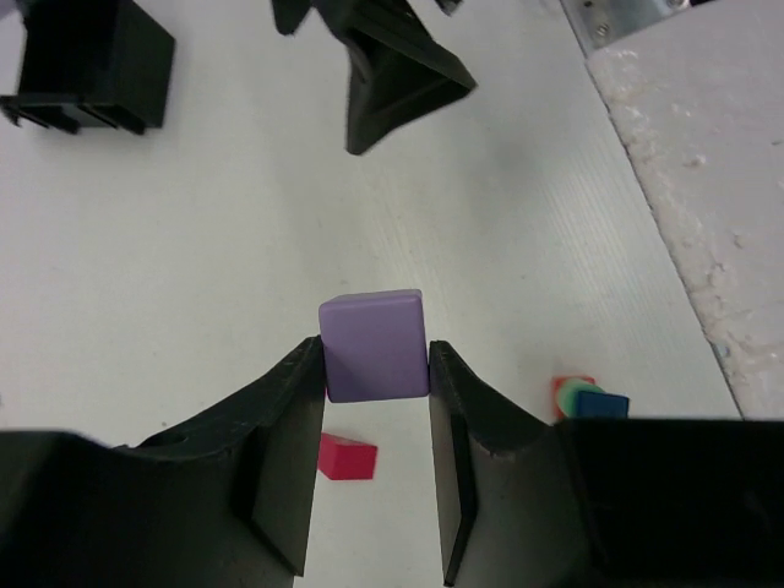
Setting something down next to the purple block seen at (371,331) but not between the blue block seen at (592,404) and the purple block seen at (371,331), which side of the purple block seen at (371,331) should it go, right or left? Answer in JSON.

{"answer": "left"}

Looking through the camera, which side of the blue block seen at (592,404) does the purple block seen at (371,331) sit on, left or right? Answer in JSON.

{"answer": "left"}

